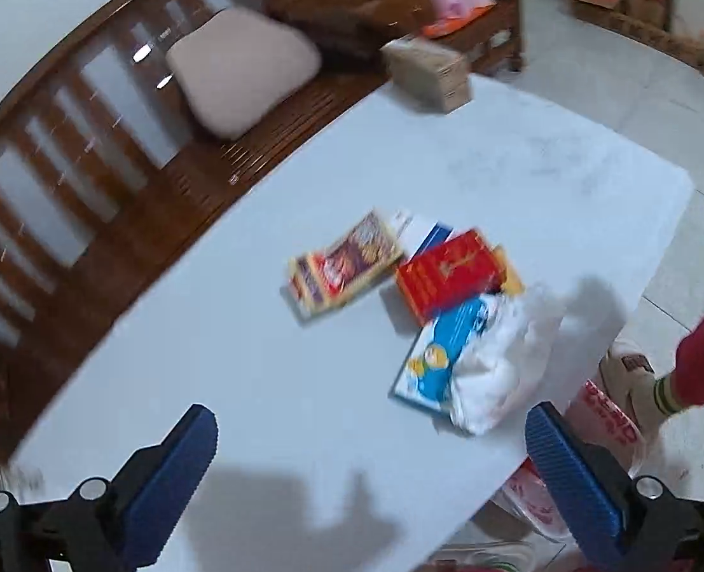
Input: For this image, determine the depth of point (156, 173). (Unit: centimetres)
Output: It's about 111.8 cm away.
Input: From where the camera stands, is point (454, 48) or point (113, 372) closer?
Output: Point (113, 372) is closest.
Input: Which is closer: point (297, 343), point (119, 371)?
Output: Point (297, 343), by the look of it.
Input: Which object lies further away from the lens, point (183, 384) or point (394, 131)?
Output: I'd go with point (394, 131).
